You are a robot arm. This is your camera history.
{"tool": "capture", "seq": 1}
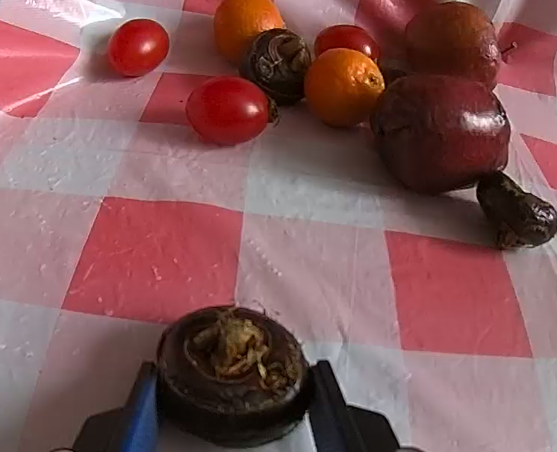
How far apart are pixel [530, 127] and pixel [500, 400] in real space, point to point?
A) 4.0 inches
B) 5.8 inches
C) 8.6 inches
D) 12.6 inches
C) 8.6 inches
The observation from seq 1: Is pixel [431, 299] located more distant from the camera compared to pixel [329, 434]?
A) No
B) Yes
B) Yes
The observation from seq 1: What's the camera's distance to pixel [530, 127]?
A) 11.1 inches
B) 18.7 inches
A) 11.1 inches
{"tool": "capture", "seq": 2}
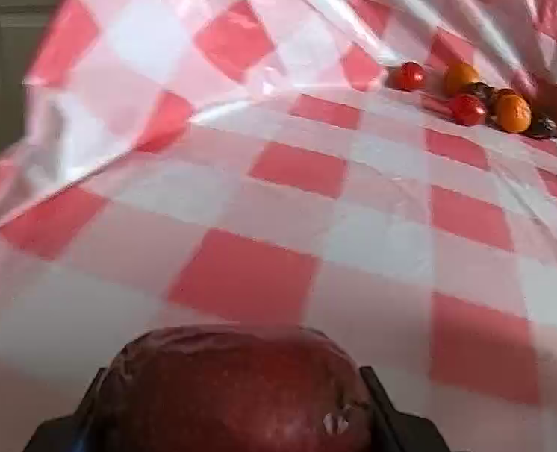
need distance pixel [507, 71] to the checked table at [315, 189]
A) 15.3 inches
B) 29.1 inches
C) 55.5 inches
A) 15.3 inches
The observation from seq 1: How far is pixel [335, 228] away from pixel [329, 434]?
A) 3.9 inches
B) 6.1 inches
A) 3.9 inches
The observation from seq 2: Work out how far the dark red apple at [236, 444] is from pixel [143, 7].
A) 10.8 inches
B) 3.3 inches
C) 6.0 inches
A) 10.8 inches
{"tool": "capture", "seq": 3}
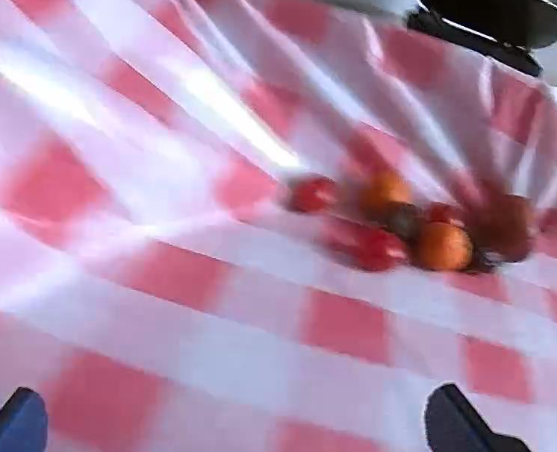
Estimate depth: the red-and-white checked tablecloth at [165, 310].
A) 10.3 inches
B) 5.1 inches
A) 10.3 inches
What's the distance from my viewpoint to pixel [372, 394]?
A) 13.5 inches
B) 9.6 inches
B) 9.6 inches
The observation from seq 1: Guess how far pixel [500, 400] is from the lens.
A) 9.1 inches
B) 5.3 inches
B) 5.3 inches
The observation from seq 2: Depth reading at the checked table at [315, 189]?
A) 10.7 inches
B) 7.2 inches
A) 10.7 inches
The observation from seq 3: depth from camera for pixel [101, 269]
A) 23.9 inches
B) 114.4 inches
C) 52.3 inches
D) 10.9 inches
D) 10.9 inches
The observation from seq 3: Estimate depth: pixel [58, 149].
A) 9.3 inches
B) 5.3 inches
A) 9.3 inches
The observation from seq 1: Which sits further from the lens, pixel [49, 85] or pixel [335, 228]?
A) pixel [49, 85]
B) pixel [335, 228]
A) pixel [49, 85]
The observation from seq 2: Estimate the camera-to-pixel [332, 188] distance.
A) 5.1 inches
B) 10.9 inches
B) 10.9 inches
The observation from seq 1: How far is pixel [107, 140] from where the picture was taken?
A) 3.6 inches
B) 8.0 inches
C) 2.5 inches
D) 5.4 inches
B) 8.0 inches
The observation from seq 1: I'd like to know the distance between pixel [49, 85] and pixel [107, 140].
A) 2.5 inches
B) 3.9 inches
A) 2.5 inches
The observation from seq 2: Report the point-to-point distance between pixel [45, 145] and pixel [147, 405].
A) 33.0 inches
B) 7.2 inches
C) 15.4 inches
B) 7.2 inches
